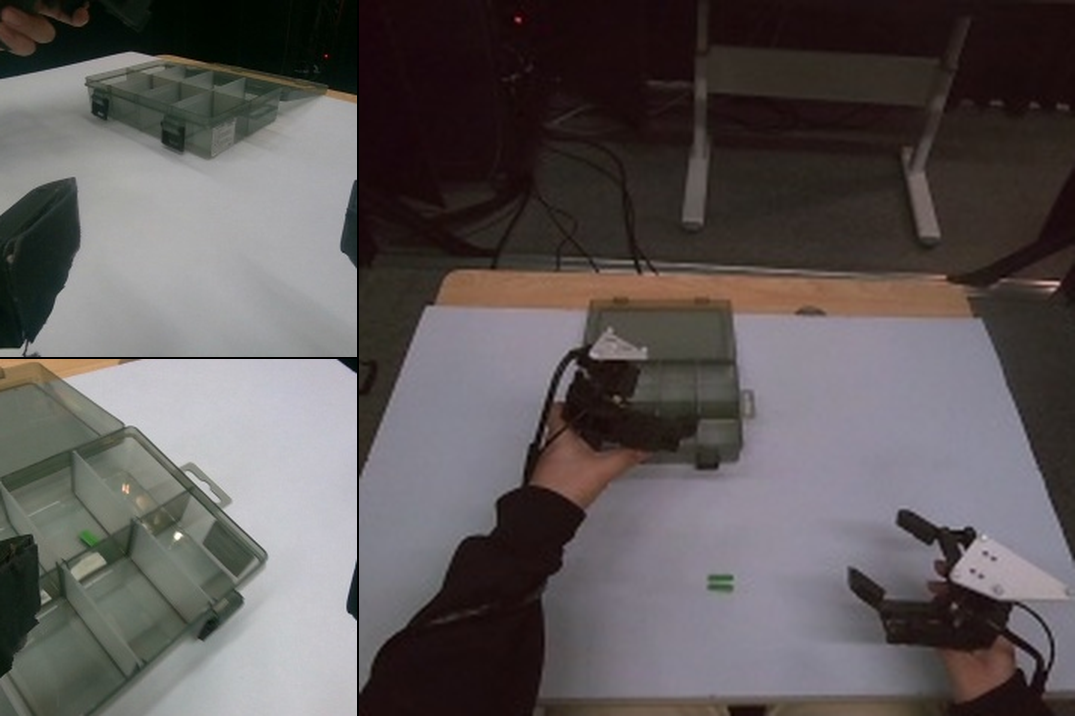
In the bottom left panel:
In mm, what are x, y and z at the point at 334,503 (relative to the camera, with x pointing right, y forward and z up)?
(138, 295, 30)

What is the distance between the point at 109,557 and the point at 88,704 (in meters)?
0.081

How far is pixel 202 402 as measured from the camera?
0.327 meters

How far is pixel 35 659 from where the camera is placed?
0.171 metres

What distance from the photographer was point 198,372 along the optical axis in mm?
354

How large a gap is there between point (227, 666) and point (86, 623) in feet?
0.283

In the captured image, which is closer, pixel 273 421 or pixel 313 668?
pixel 313 668

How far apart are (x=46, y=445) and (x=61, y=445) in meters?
0.011

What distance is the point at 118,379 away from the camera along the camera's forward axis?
316mm

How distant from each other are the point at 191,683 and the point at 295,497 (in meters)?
0.181

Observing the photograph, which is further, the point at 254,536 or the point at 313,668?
the point at 254,536

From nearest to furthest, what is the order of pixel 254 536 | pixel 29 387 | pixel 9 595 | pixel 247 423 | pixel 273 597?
pixel 9 595 → pixel 273 597 → pixel 254 536 → pixel 29 387 → pixel 247 423

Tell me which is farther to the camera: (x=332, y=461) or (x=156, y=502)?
(x=332, y=461)

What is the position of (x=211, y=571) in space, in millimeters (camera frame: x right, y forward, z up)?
(22, 226, -23)

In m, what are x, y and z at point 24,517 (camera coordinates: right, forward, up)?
(-0.082, 0.171, 0.011)

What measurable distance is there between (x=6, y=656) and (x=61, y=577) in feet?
0.328

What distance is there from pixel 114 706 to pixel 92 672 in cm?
2.0

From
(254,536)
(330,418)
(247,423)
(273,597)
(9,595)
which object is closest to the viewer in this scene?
(9,595)

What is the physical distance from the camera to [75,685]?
17.0 cm

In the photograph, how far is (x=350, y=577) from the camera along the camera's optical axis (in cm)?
25.4

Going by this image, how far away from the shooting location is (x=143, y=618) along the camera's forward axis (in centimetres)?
19.8

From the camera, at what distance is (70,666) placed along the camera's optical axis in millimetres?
173

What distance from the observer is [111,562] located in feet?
0.673
